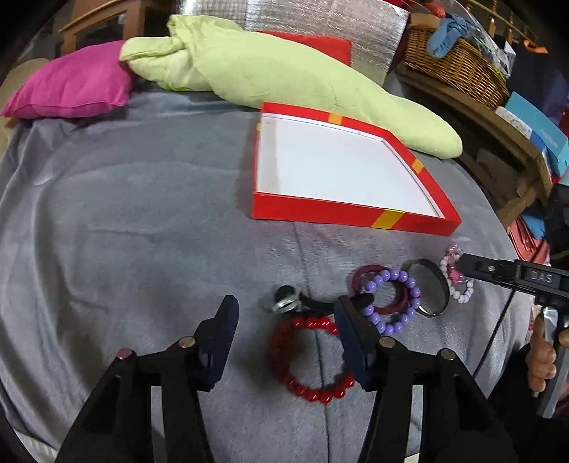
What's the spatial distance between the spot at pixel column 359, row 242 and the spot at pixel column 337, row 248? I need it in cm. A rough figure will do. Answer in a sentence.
The 3D distance between the spot at pixel column 359, row 242 and the spot at pixel column 337, row 248 comes to 3 cm.
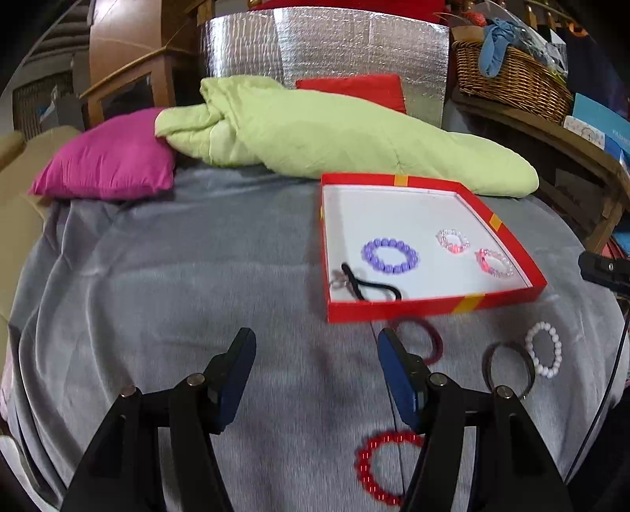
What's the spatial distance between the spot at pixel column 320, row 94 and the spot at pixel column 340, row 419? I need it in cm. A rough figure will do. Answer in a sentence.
The 3D distance between the spot at pixel column 320, row 94 and the spot at pixel column 340, row 419 comes to 49 cm.
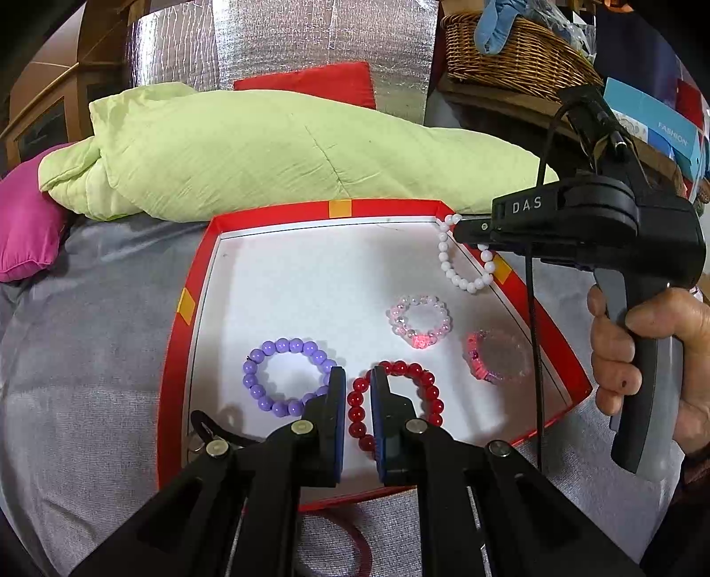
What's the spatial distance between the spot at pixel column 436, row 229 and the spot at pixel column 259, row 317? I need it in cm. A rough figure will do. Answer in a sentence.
The 3D distance between the spot at pixel column 436, row 229 and the spot at pixel column 259, row 317 comes to 22 cm.
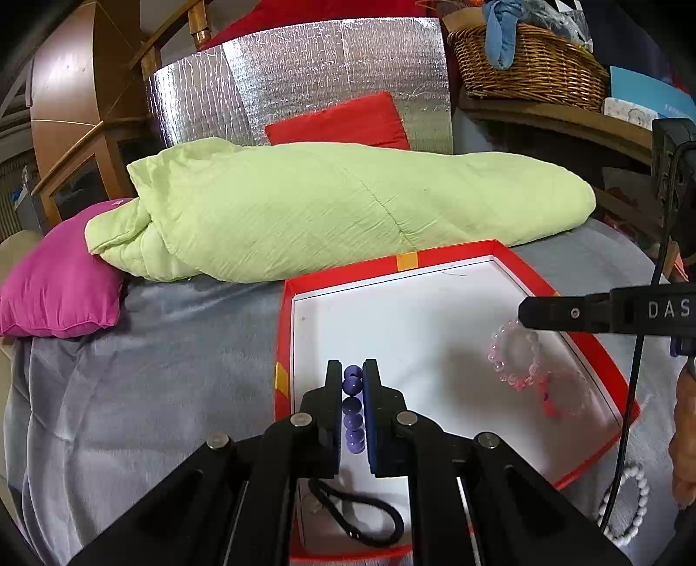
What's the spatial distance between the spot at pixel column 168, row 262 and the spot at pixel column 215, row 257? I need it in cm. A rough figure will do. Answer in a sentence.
The 3D distance between the spot at pixel column 168, row 262 and the spot at pixel column 215, row 257 comes to 8 cm.
